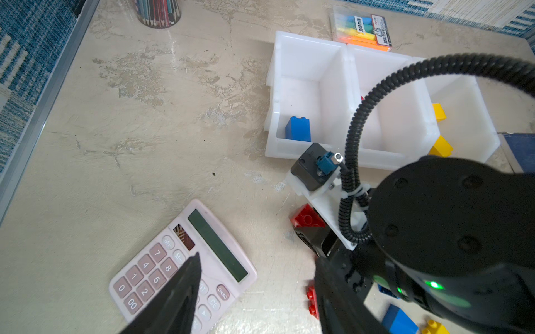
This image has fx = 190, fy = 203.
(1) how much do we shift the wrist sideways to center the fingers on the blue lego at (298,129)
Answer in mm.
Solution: 67 millimetres to the right
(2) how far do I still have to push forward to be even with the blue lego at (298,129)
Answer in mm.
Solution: 226 millimetres
